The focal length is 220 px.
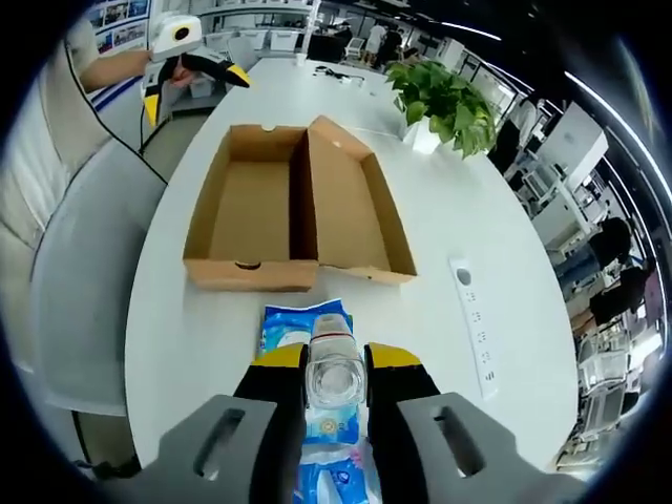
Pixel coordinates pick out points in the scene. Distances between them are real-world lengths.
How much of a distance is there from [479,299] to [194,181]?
2.043 feet

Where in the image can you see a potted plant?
[446,100]

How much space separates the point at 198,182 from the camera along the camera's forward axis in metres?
0.366

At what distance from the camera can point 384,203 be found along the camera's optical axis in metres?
0.395

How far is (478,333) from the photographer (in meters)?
0.330

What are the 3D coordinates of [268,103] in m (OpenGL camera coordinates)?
(-0.229, 0.487, -0.603)

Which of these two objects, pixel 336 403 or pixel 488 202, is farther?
pixel 488 202

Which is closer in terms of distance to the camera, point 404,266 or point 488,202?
point 404,266

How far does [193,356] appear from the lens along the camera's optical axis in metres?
0.218

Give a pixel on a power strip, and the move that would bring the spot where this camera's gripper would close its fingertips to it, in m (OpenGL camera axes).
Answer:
[470,326], offset (0.237, -0.088, -0.208)

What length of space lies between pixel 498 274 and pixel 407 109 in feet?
1.513

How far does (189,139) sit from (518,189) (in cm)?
423.7

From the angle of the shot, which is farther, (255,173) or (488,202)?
(488,202)

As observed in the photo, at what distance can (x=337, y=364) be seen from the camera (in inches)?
3.46

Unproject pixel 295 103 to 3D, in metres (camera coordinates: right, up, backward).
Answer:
(-0.140, 0.498, -0.635)

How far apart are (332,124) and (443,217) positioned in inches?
12.69

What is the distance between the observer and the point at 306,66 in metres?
1.020

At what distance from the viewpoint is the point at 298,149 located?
407mm

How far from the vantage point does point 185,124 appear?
1.711m

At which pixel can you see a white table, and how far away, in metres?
[179,326], 0.232 metres

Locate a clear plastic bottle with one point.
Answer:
(335, 368)

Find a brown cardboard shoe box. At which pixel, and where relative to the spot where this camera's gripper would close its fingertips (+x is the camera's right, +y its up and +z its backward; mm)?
(294,205), offset (-85, 131, -253)
